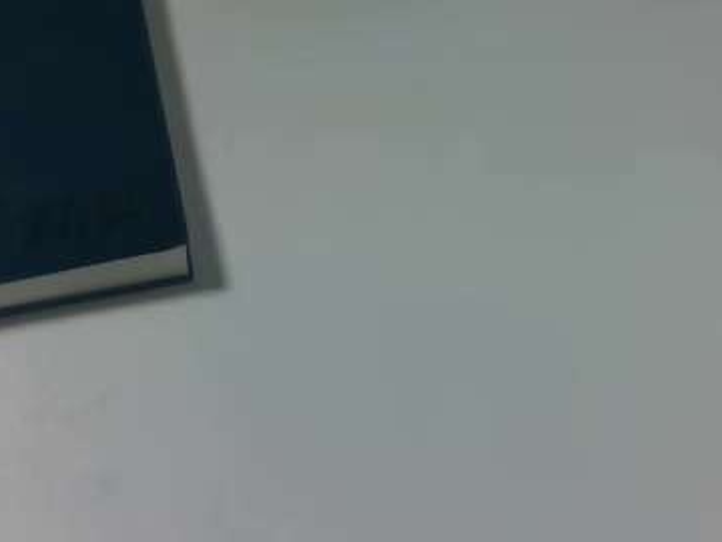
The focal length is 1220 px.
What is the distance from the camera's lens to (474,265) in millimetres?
452

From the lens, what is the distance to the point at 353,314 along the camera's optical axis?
17.32 inches

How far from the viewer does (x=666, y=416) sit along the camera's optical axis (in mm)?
414

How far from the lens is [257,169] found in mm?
479

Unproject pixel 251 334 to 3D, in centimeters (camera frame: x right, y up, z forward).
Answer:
(-3.9, -2.2, 43.5)

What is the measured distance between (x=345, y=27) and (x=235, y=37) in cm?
4.8

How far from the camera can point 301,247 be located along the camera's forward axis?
457 mm

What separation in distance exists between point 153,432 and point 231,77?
0.166m

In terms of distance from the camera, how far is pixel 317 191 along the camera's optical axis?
47.3cm

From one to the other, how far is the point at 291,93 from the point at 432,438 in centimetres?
16.8

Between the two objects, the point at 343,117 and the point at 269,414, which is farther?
the point at 343,117

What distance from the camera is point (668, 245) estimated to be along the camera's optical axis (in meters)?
0.456

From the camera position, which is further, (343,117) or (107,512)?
(343,117)

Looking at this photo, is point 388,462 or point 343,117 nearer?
point 388,462

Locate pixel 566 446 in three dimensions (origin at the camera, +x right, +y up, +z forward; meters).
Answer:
(0.068, -0.058, 0.408)

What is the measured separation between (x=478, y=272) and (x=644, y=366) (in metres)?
0.069

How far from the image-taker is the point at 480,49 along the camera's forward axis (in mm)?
517

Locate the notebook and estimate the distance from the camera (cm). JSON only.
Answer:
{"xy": [41, 103], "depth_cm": 48.0}
